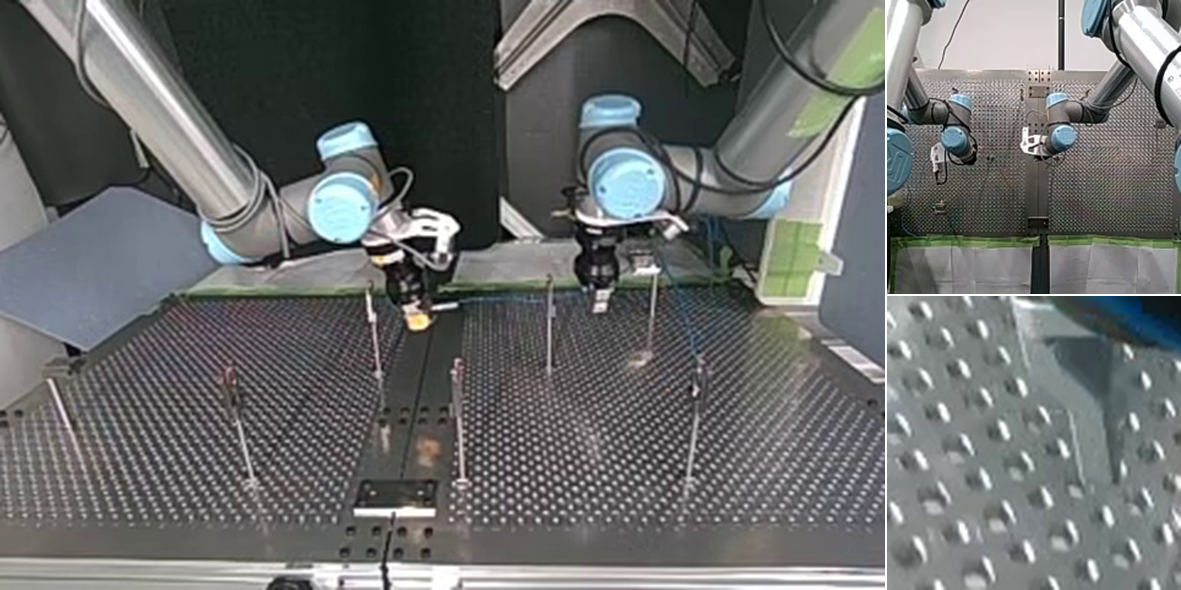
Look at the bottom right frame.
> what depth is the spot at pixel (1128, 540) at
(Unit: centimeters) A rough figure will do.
Around 29 centimeters.
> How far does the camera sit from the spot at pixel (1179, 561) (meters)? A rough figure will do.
I'd say 0.29 meters.
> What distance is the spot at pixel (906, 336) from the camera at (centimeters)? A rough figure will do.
33 centimeters or so.
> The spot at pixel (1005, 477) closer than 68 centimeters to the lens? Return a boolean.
true
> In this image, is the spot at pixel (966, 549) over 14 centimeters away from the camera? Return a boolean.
true
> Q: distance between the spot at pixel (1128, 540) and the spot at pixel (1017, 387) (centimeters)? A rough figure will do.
I get 7 centimeters.
